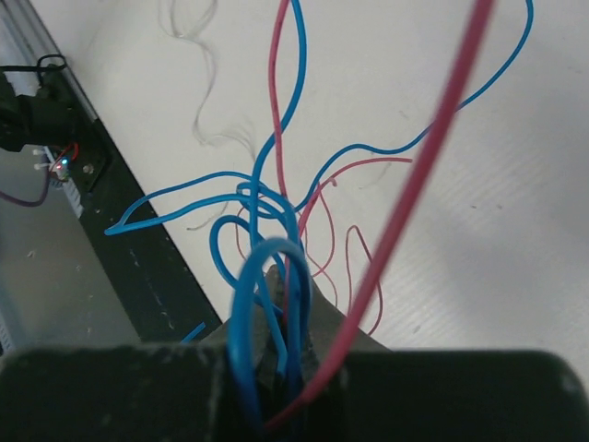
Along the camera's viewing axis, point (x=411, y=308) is 31 centimetres out.
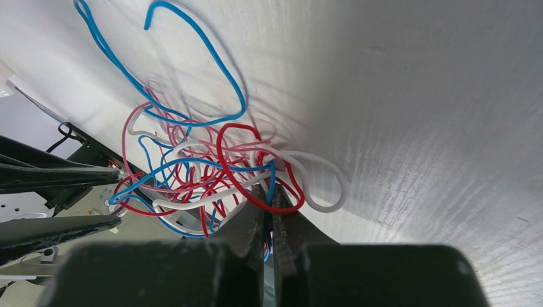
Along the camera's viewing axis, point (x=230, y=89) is 11 centimetres out.
